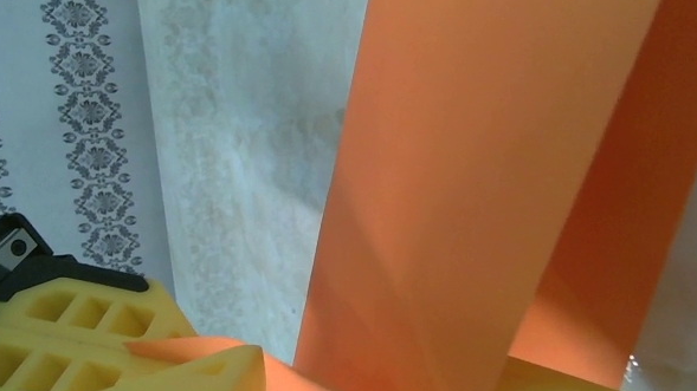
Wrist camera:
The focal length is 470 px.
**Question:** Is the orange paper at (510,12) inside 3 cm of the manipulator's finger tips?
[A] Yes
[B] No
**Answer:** B

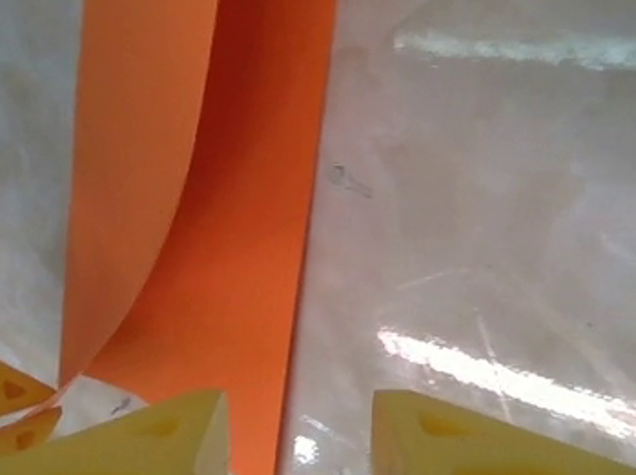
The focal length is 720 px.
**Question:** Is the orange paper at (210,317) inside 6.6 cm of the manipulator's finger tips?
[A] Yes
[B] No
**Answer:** B

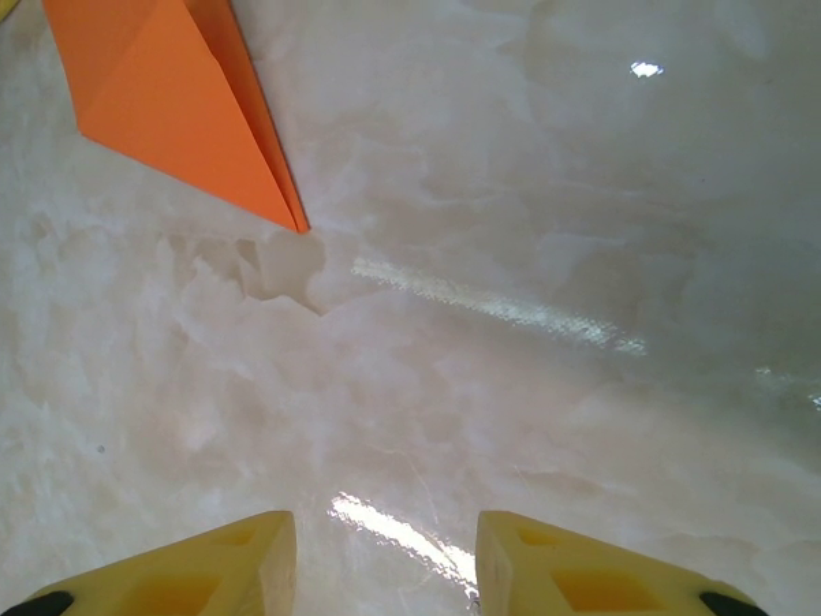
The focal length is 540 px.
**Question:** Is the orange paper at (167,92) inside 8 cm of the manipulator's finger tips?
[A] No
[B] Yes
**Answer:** A

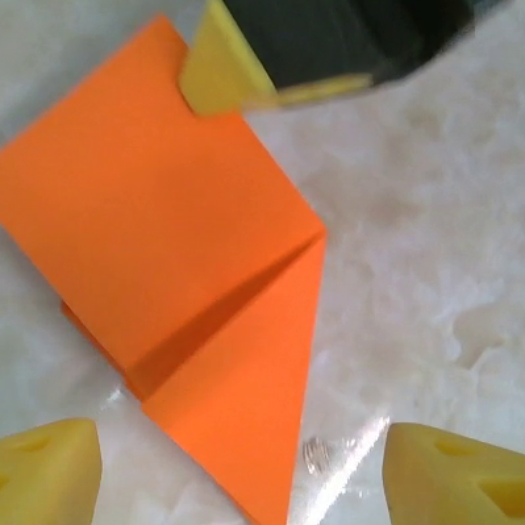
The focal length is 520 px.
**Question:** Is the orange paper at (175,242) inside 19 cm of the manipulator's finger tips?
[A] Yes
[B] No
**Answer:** A

